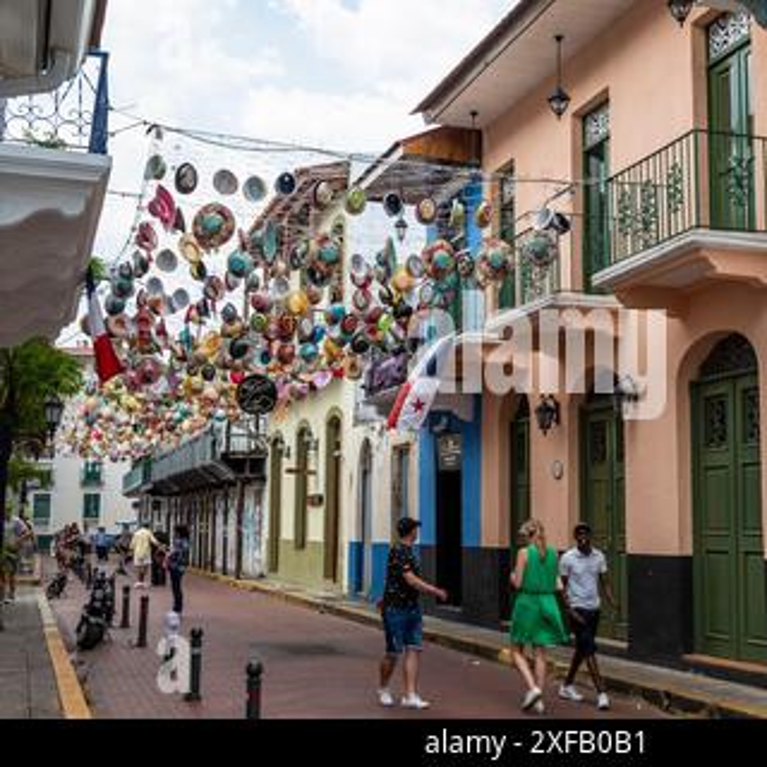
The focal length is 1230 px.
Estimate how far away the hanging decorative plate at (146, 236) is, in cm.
1299.2
